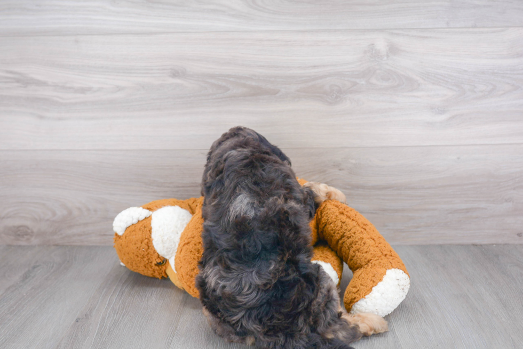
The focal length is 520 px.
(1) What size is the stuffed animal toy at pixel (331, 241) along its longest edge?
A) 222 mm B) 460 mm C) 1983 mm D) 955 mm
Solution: B) 460 mm
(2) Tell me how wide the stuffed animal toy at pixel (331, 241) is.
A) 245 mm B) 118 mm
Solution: A) 245 mm
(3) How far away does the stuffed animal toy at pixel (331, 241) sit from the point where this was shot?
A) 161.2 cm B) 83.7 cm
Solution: B) 83.7 cm
